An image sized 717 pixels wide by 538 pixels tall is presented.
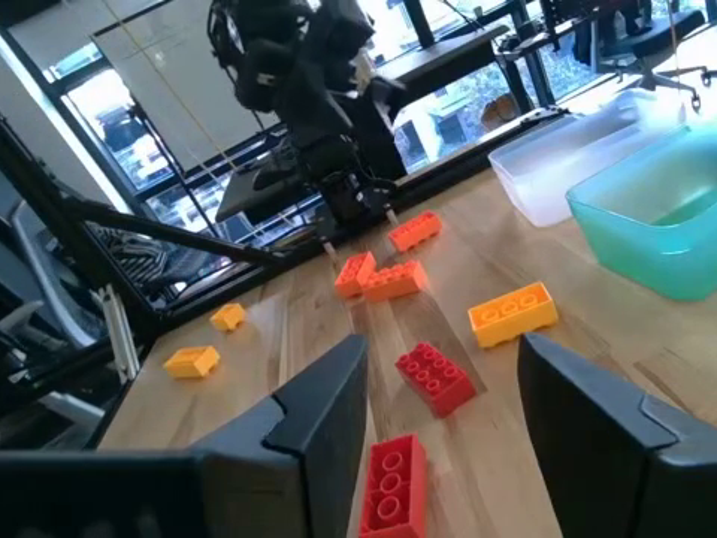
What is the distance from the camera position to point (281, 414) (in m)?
0.069

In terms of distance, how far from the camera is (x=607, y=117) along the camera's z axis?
1.920 ft

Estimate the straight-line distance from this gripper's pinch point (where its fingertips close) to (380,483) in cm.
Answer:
21.1

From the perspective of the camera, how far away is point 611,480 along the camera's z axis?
2.56 inches

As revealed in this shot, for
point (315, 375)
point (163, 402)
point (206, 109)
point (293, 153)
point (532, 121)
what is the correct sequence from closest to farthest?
point (315, 375) < point (163, 402) < point (293, 153) < point (532, 121) < point (206, 109)

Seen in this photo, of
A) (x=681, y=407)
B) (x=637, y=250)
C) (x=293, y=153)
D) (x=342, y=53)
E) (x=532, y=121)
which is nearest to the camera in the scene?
(x=681, y=407)

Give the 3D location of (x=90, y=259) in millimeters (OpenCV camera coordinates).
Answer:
(-380, -14, 726)

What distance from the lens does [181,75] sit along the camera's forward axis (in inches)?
128.63

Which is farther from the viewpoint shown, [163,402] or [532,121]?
[532,121]

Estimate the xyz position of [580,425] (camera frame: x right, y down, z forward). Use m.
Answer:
(0.035, 0.025, 0.074)

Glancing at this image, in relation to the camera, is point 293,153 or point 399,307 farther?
point 293,153

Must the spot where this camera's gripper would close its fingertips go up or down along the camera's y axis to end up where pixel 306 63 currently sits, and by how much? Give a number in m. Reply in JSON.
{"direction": "up", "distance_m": 0.215}

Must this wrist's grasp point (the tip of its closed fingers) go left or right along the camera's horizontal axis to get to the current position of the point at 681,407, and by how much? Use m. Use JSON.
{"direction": "right", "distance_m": 0.160}

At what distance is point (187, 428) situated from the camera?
49.8cm

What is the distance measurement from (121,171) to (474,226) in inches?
138.12

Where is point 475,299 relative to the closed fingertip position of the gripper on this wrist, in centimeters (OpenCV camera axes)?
(9.0, 1.0, 34.2)

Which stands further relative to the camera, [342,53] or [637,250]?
[342,53]

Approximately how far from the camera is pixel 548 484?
0.284 feet

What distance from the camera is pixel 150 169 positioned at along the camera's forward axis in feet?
11.589

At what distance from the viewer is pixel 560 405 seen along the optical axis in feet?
0.263

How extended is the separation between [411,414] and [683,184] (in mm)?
320

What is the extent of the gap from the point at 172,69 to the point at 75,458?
3.664 meters

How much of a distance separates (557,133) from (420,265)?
25.5cm

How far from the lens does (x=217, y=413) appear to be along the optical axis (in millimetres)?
496

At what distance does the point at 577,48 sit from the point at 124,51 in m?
2.975

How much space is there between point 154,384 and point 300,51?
43.7cm

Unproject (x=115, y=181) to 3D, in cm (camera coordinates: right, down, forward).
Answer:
(-166.6, -60.3, 350.9)
